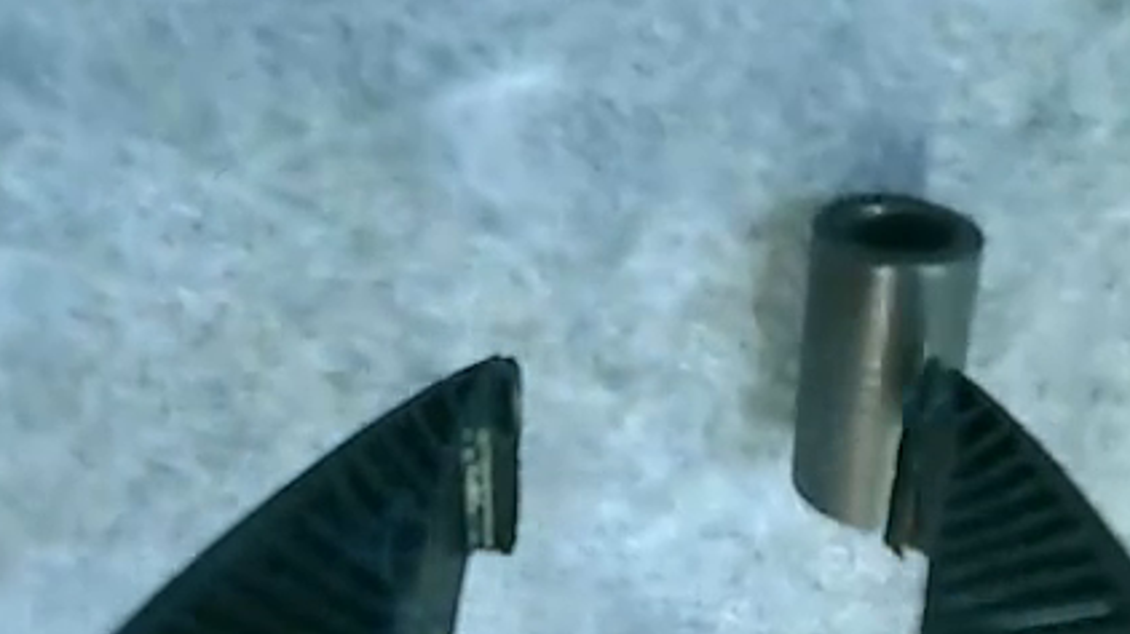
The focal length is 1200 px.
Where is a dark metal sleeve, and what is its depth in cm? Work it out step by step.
Pixel: (893, 258)
Opposite edges: (856, 525), (903, 196)
Size in the image = √((903 - 856)² + (525 - 196)²) = 332 px
True size ≈ 3.7 cm
Distance = focal length × true size / size in the image = 1200 × 3.7 / 332 = 13.4 cm
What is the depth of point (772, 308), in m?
0.14
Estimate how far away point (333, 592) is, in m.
0.09
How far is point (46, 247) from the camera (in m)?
0.12
